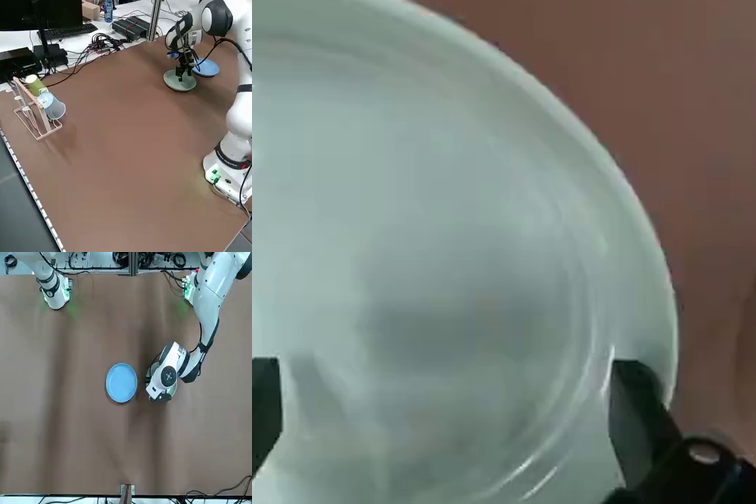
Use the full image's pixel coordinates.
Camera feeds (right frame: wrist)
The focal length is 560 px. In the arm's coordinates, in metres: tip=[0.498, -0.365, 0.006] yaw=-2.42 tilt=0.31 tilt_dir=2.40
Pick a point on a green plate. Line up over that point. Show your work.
Green plate: pixel (375, 162)
Spot straight below the gripper: (448, 367)
Gap right in the picture ≈ -0.015 m
Gap up in the picture ≈ 0.060 m
Picture right, in the arm's axes = (cos(yaw), sin(yaw)) = (cos(-2.42), sin(-2.42)) = (-0.751, -0.661)
Picture up, in the arm's axes = (-sin(yaw), cos(yaw)) = (0.661, -0.751)
Move = gap right × picture right + gap up × picture up = -0.015 × (-0.751, -0.661) + 0.060 × (0.661, -0.751) = (0.051, -0.035) m
New position = tip + move = (0.498, -0.365) + (0.051, -0.035) = (0.549, -0.400) m
Distance to move = √(0.051² + (-0.035)²) = 0.062 m
Lined up before the move (within 0.02 m)? 0.062 ≥ 0.02, so no
